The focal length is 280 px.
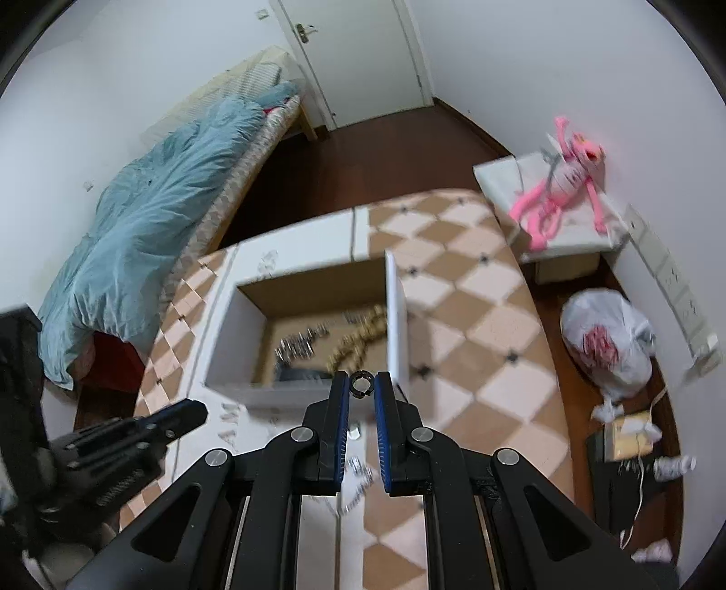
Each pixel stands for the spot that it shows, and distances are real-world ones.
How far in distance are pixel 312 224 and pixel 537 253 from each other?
51.1cm

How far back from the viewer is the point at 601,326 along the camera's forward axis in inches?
17.32

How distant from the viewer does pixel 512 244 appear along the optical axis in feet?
1.330

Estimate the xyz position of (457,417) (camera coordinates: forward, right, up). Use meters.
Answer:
(0.214, 0.081, -0.091)

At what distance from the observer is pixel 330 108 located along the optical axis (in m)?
1.886

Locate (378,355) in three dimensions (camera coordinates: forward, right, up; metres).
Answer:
(0.269, 0.017, -0.045)

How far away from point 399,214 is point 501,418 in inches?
11.79

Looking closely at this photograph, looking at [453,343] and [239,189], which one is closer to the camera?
[453,343]

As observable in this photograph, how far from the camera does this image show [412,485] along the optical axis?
0.202 feet

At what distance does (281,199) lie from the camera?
1.518 meters

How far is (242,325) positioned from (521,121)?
120.7 centimetres

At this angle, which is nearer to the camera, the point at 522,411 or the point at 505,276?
the point at 522,411

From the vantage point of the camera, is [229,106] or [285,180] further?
[285,180]

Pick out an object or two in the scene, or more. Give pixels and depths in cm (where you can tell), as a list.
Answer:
- open cardboard box (393, 312): 20.6 cm
- small dark ring (361, 381)

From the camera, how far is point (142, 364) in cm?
48.3

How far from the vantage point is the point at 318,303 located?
0.310 m

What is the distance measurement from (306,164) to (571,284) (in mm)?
1728

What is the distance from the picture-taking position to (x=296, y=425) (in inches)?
9.97
